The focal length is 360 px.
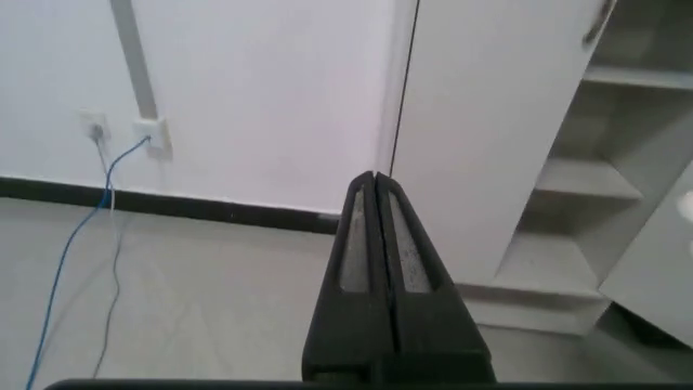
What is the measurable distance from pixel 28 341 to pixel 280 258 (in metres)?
0.554

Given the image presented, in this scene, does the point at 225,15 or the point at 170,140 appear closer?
the point at 225,15

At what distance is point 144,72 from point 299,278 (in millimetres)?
603

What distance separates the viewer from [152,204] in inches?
39.35

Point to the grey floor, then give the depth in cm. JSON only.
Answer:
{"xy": [195, 293], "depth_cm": 84.6}

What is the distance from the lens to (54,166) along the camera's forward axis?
3.192ft

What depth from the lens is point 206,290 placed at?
0.850m

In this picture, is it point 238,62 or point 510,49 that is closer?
point 510,49

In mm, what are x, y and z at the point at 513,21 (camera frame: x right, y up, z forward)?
(219, 228, 450)

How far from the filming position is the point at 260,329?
784 mm

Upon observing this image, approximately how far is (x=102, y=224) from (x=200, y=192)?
297mm

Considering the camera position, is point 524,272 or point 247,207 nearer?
point 524,272

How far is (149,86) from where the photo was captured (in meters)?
0.820

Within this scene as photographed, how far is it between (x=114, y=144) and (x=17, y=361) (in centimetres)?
51.6

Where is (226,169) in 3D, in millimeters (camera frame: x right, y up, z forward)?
(-307, 76, 929)

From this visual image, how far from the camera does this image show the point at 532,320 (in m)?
0.839

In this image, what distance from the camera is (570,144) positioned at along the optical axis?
791 mm

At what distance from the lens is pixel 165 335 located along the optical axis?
76.4cm
